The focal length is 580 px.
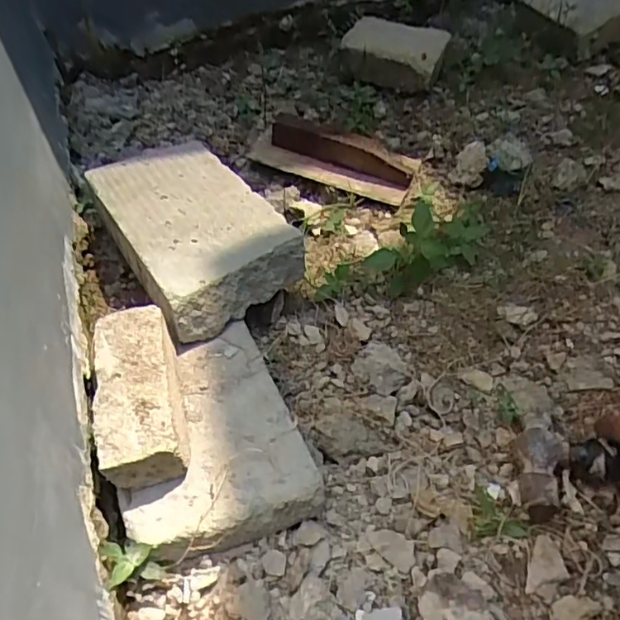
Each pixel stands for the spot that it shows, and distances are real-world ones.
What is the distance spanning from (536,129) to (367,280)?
45.5cm

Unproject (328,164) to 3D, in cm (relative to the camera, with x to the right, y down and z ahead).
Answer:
(3.2, -25.1, 100.5)

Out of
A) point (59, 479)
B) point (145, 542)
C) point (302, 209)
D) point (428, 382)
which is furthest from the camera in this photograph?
point (302, 209)

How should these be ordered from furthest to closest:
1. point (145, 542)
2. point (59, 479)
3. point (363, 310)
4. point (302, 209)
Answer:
1. point (302, 209)
2. point (363, 310)
3. point (145, 542)
4. point (59, 479)

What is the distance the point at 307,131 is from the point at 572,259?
483 mm

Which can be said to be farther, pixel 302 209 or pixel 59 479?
pixel 302 209

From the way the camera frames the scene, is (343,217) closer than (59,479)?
No

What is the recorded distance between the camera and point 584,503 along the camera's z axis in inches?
24.62

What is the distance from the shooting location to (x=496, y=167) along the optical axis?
95.4cm

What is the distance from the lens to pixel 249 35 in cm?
121.2

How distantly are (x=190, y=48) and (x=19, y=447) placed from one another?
3.414 feet

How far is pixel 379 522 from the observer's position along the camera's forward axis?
640 mm

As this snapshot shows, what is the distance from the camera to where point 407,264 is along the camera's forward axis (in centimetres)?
85.2

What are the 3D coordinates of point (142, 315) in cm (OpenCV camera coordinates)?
(-19.3, 0.6, 66.9)

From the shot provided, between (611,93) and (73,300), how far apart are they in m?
0.99

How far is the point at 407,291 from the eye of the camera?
0.87 meters

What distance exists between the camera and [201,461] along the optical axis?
24.15 inches

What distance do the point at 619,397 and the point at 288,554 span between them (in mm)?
433

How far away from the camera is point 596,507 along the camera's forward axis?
621 millimetres

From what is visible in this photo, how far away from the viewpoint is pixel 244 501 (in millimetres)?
581

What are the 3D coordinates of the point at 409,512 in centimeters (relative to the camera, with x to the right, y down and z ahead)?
(10.9, 22.2, 63.8)

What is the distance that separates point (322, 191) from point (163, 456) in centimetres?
60.5

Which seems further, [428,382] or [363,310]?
[363,310]
